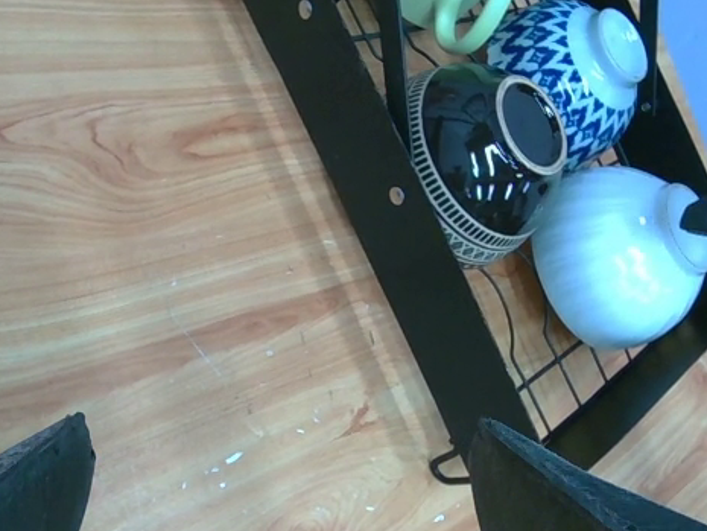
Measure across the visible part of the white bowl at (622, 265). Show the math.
True size ≈ 10.6 cm
Opposite edges: (588, 170), (660, 336)
Apparent size = √((660 - 588)² + (336 - 170)²) = 181 px
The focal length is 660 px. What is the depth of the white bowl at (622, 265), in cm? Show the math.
Depth = focal length · true size / apparent size = 660 · 10.6 / 181 = 38.7 cm
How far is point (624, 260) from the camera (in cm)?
36.5
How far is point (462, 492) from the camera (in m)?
0.365
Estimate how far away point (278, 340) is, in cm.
32.3
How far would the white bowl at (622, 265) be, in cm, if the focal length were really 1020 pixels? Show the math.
Depth = focal length · true size / apparent size = 1020 · 10.6 / 181 = 59.7 cm
